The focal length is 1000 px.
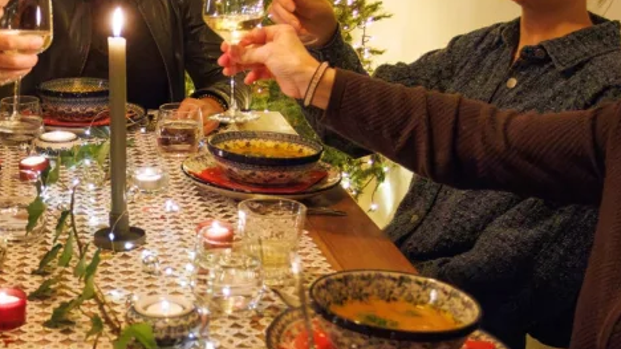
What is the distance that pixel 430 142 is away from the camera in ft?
6.12

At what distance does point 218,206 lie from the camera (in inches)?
74.5

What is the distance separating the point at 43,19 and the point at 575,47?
1.08 metres

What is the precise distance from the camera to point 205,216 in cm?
182

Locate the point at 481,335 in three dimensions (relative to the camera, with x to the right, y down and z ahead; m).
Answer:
(0.21, 0.21, 1.35)

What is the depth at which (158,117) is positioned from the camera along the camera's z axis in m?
2.36

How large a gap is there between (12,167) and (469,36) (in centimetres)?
114

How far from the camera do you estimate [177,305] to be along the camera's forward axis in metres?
1.31

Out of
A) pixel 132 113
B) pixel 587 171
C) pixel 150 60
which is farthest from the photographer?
pixel 150 60

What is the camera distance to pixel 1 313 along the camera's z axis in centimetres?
127

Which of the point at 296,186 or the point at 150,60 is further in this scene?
the point at 150,60

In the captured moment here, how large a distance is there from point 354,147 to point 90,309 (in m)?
1.23

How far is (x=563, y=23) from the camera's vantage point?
2.25 metres

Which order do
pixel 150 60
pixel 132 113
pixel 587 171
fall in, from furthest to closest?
pixel 150 60, pixel 132 113, pixel 587 171

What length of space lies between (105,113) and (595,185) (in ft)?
4.14

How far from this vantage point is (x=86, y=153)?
199 cm

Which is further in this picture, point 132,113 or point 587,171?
point 132,113

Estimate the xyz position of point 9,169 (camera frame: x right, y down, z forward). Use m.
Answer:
(-0.54, -0.01, 1.75)

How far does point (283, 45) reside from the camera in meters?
1.90

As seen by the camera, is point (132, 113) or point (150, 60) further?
point (150, 60)

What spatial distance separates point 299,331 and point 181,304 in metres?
0.16

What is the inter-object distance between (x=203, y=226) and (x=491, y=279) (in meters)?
0.65

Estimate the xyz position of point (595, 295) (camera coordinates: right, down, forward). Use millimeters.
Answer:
(395, 171, 1506)
